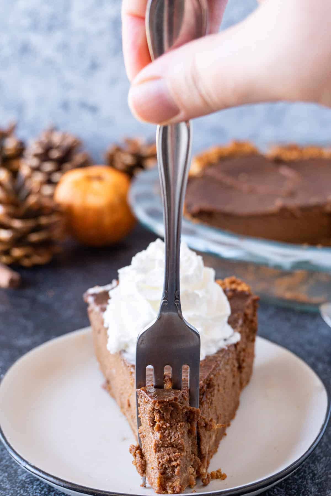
<question>Tell me: the small orange gourd near (96, 204) or the fork handle near (172, 202), which is nearer the camera?</question>
<answer>fork handle</answer>
<question>Please work out how wide the slice of chocolate pie near (219, 363) is. Answer in centimetres. Roughly is fine. Just the number.</question>
<answer>7</answer>
<question>Which one is less deep in the scene, the brown pine cone near (52, 159) or the slice of chocolate pie near (219, 363)?</question>
<answer>slice of chocolate pie</answer>
<question>How long would a straight line from the brown pine cone near (52, 159) to the whipped cream dollop near (149, 295) be? Answer in centimetres. Roughly is fine. Just the number.</question>
<answer>25</answer>
<question>Set the gripper width for the whipped cream dollop near (149, 295): how wide is it? Answer in centimetres. Roughly is fine. Just the number.</question>
<answer>6</answer>
